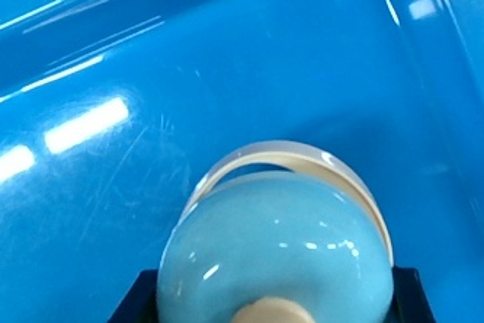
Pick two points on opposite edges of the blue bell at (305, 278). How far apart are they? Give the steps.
True span ≈ 5.5 cm
Opposite edges: (159, 278), (393, 278)
Span in the image = 393 - 159 = 234 px
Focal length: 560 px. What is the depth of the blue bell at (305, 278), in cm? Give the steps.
Depth = focal length × true span / span in the image = 560 × 5.5 / 234 = 13.2 cm
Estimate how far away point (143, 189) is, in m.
0.191
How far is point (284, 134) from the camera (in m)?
0.187
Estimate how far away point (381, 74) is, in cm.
18.4
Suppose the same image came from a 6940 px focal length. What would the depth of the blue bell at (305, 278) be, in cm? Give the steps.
Depth = focal length × true span / span in the image = 6940 × 5.5 / 234 = 163.1 cm
